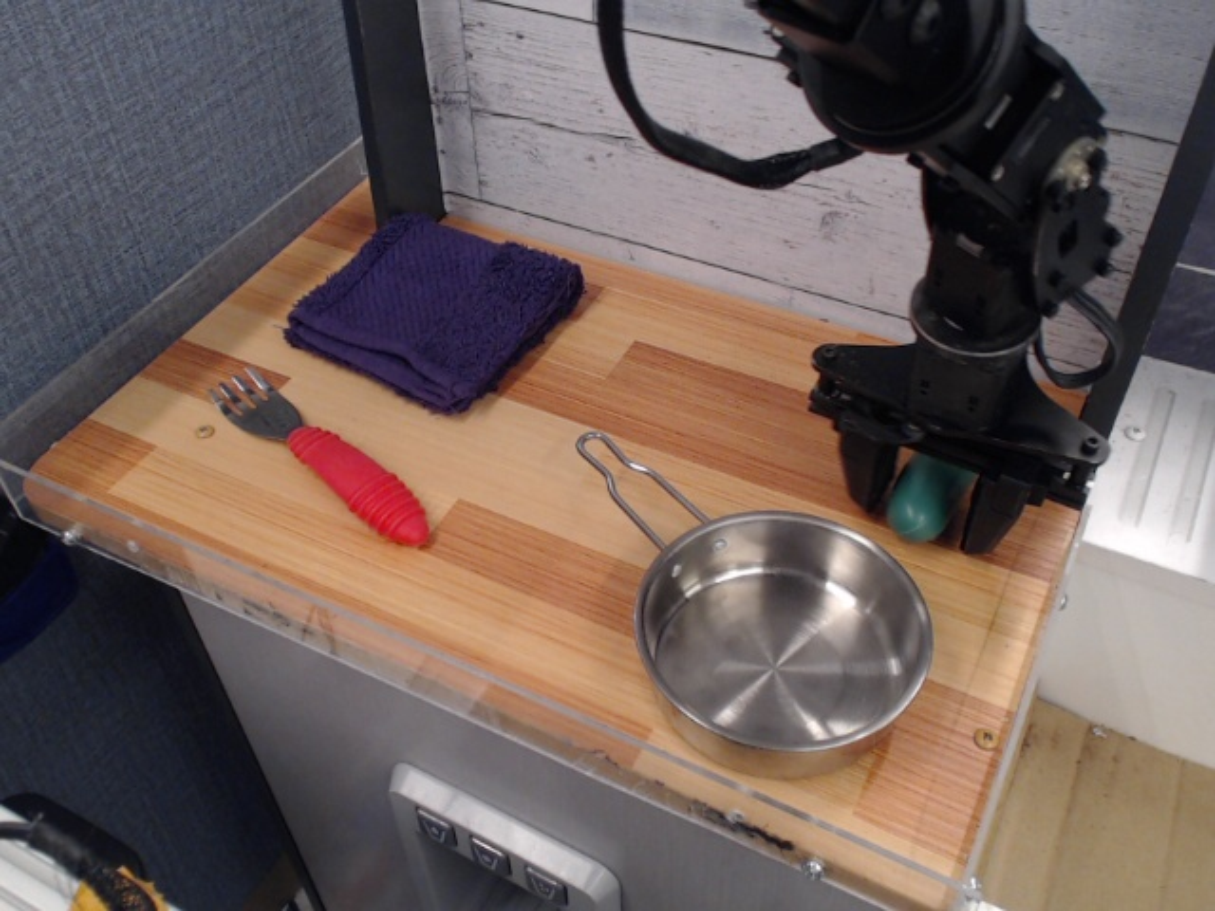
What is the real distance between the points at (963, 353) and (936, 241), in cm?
3.6
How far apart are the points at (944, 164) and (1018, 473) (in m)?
0.149
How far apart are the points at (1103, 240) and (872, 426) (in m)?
0.106
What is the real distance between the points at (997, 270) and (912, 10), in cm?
12.2
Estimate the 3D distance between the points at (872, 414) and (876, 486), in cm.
4.5
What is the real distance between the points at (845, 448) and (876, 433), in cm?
1.5
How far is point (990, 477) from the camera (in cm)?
39.9
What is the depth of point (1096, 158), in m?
0.303
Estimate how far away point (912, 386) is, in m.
0.389
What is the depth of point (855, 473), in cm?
43.5
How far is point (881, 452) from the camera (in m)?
0.436
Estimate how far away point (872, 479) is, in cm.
43.5
